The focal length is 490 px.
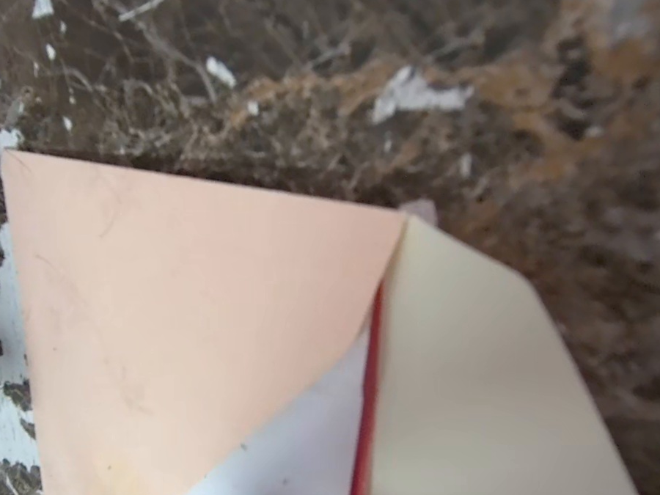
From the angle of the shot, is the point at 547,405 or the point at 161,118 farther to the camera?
the point at 161,118

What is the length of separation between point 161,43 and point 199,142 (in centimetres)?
1.9

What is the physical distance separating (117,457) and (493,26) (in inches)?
4.93

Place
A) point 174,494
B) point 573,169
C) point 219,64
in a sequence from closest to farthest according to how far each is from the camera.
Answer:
point 573,169 < point 219,64 < point 174,494

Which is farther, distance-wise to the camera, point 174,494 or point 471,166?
point 174,494

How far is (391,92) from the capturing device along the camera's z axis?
0.08 meters

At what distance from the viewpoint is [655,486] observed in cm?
7.3

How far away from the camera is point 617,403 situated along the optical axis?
7.3 cm

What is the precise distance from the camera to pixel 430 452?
0.08 m

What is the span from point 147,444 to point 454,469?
77 mm

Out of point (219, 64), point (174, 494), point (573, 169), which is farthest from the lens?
point (174, 494)

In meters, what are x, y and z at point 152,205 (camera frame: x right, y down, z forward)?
(-0.038, -0.008, 0.104)

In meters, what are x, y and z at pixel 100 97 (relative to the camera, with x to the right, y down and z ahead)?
(-0.050, -0.030, 0.106)

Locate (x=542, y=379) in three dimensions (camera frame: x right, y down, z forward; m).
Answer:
(0.031, 0.019, 0.076)

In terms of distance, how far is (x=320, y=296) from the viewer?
3.51 inches

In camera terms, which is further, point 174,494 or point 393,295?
point 174,494

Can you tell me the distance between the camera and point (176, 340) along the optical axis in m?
0.11

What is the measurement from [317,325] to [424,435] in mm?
26

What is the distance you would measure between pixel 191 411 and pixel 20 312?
0.223 ft

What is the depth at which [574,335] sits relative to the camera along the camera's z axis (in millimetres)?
74

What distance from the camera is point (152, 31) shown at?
96mm

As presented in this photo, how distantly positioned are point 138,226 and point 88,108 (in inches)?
1.07

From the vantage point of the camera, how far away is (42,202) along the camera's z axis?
0.12m
